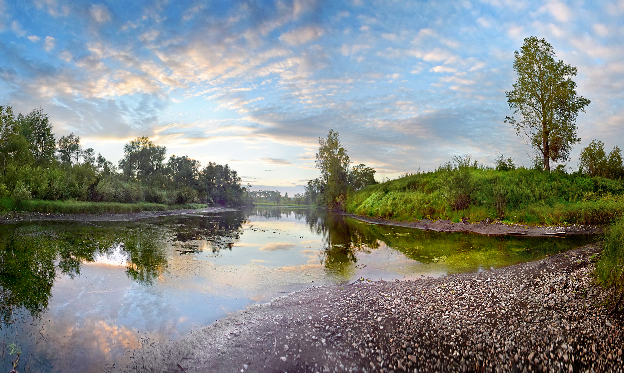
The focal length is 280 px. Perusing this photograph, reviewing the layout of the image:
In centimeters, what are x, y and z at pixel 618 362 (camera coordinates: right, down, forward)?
(352, 202, 320)

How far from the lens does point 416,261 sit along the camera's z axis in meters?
8.87

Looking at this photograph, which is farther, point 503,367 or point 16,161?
point 16,161

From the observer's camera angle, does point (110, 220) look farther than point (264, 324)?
Yes

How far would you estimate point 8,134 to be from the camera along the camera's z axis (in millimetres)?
22188

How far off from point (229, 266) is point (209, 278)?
1306mm

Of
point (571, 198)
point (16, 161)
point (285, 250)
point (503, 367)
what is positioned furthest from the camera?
point (16, 161)

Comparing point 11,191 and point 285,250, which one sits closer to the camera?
point 285,250

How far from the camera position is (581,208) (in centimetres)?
1412

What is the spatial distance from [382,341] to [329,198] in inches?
1599

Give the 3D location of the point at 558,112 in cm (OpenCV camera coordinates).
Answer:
(2031, -609, 2303)

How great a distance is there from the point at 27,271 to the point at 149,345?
19.4 ft

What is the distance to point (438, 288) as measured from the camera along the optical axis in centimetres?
560

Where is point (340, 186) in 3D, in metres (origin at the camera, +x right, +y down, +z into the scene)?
(4.21, 0.02, 41.12)

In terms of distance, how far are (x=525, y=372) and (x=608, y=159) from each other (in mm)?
32880

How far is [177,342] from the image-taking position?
12.9ft

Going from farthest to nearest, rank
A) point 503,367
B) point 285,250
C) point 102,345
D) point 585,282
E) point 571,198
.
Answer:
1. point 571,198
2. point 285,250
3. point 585,282
4. point 102,345
5. point 503,367

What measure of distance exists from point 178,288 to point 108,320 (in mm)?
1685

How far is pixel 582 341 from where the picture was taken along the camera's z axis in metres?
3.55

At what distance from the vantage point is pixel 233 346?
375cm

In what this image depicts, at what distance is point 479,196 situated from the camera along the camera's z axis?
1789 cm

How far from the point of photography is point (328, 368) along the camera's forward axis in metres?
3.30

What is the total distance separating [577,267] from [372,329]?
4.63m
